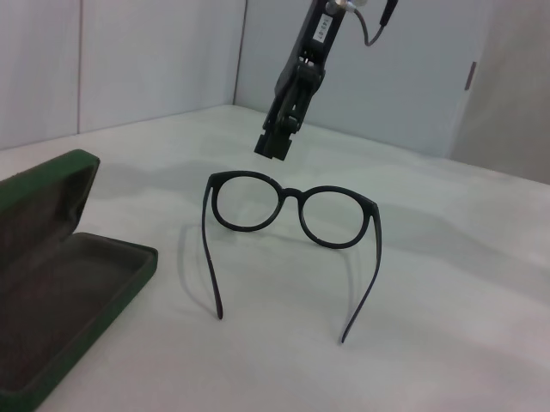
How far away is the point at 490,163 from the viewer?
35.54 inches

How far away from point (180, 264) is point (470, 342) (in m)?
0.211

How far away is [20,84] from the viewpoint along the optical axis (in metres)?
0.527

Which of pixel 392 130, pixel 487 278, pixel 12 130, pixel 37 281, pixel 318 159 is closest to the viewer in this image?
pixel 37 281

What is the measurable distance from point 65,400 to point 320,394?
13.0 centimetres

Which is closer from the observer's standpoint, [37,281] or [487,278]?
[37,281]

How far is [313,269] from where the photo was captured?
0.419 meters

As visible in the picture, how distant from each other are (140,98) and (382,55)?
1.262 feet

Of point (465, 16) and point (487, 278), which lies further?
point (465, 16)

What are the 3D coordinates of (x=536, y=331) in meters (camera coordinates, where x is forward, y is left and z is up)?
(0.384, -0.194, -0.090)

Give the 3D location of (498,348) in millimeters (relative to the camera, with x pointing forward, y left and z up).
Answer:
(355, -154, -95)

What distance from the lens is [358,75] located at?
0.854m

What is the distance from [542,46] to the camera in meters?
0.807

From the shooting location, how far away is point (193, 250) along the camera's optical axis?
417 mm

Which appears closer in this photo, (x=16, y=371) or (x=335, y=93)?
(x=16, y=371)

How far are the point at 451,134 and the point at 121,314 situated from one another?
66.0 centimetres

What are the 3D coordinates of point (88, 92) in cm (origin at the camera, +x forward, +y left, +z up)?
(61.4, 21.1, 13.5)

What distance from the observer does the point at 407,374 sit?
314 mm

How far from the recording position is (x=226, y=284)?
376mm

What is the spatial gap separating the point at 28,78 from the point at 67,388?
14.83 inches

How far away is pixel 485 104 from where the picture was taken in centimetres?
85.4

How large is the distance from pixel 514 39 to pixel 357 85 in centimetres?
24.5

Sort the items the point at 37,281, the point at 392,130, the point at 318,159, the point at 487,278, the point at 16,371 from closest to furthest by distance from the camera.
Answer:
the point at 16,371
the point at 37,281
the point at 487,278
the point at 318,159
the point at 392,130
